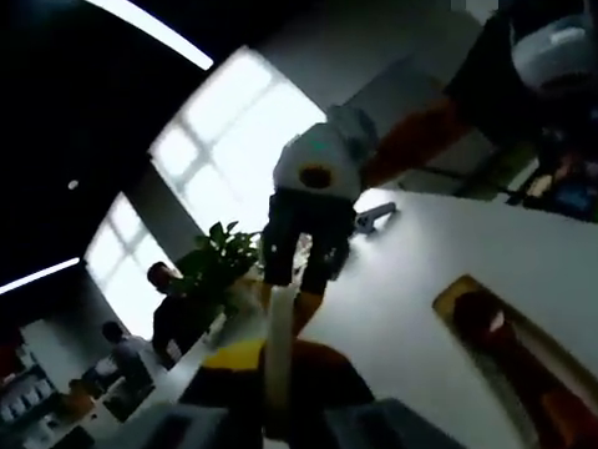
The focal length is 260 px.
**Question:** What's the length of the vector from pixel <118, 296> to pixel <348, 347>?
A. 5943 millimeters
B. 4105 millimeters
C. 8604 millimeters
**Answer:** B. 4105 millimeters

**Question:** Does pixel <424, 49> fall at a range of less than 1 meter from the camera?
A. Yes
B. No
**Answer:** B. No

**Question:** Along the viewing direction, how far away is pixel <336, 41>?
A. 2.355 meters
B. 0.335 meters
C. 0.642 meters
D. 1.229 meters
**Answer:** A. 2.355 meters

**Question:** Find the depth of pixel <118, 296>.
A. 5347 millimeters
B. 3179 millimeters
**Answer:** B. 3179 millimeters

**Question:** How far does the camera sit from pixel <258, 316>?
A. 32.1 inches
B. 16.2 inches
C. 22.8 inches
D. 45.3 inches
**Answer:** A. 32.1 inches

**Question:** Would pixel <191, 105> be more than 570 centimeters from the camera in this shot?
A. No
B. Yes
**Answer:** A. No

